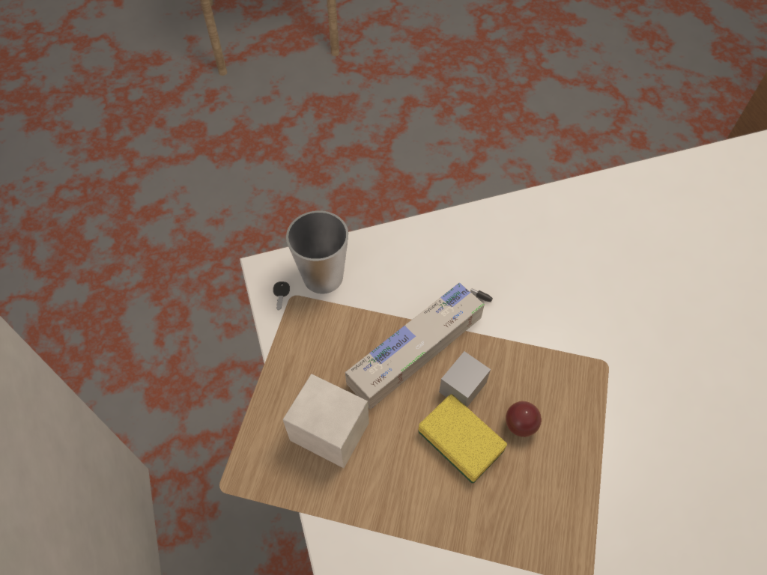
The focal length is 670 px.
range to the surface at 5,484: 82 cm
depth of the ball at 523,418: 80 cm
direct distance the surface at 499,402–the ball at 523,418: 6 cm
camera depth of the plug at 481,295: 93 cm
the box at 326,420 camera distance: 76 cm
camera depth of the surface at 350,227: 189 cm
